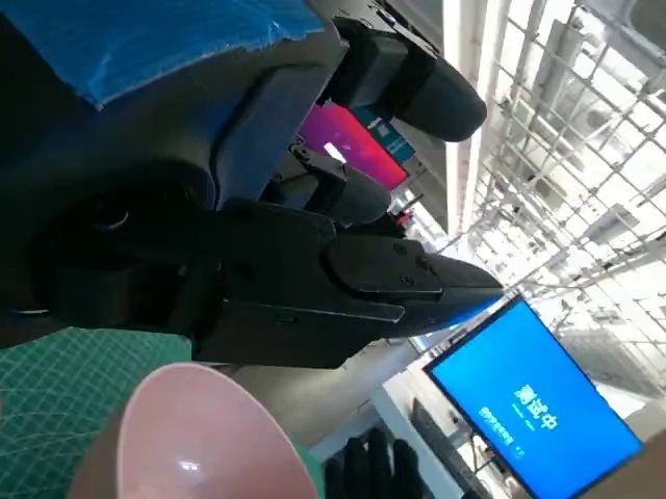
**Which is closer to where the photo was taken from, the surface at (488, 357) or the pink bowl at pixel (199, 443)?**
The pink bowl at pixel (199, 443)

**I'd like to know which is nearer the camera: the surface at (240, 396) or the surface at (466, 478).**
The surface at (240, 396)

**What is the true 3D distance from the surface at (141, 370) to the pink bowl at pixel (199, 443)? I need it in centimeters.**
11.8 centimetres

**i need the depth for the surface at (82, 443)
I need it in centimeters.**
30.8 centimetres

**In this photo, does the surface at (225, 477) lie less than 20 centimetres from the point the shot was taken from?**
No

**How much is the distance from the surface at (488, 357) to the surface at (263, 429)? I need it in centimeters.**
95.8 centimetres

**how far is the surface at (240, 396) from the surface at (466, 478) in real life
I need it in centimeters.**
99.1 centimetres

